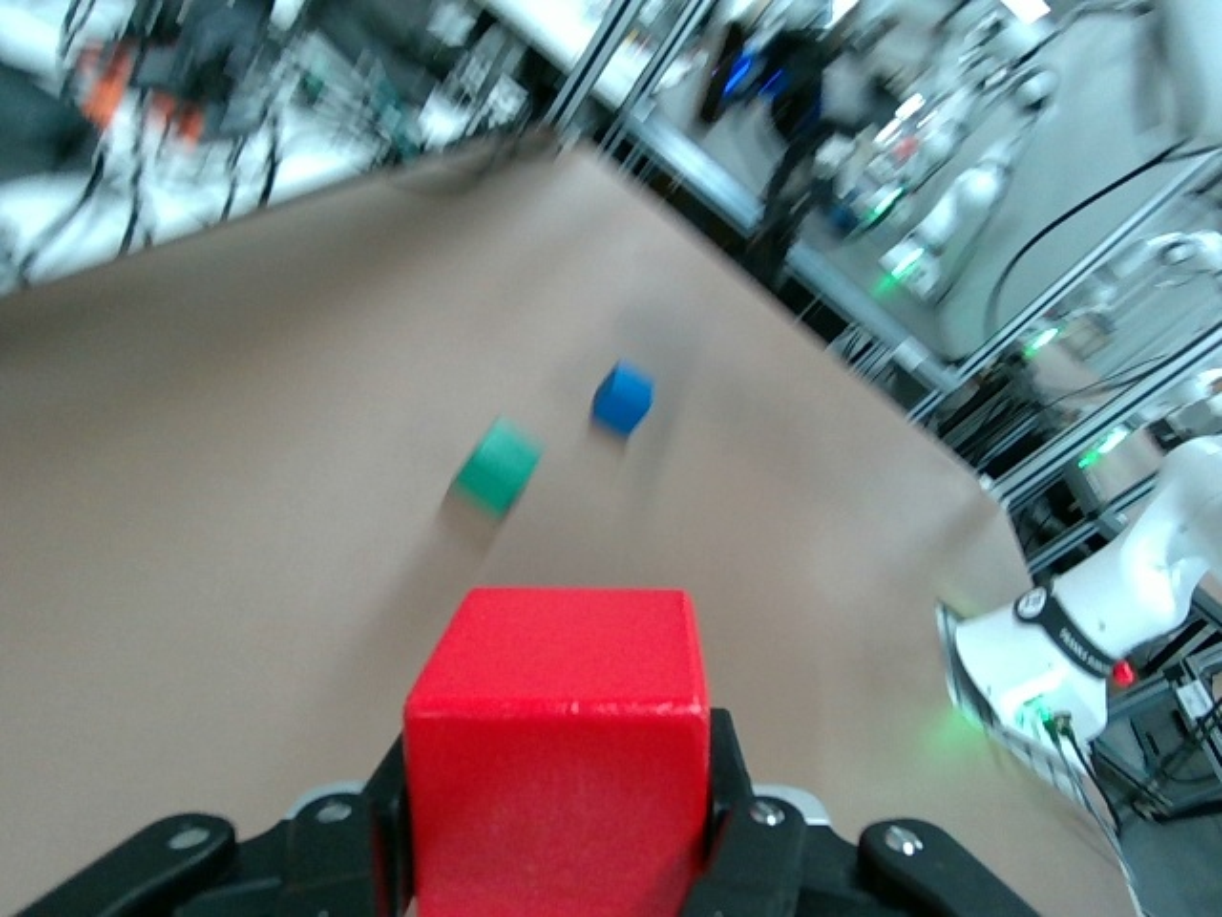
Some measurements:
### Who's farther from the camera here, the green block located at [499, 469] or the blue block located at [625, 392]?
The blue block is further.

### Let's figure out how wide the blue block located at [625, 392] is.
5.9 centimeters or so.

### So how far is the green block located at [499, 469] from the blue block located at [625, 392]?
Around 23.3 centimeters.

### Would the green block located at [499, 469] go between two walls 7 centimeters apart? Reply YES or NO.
YES

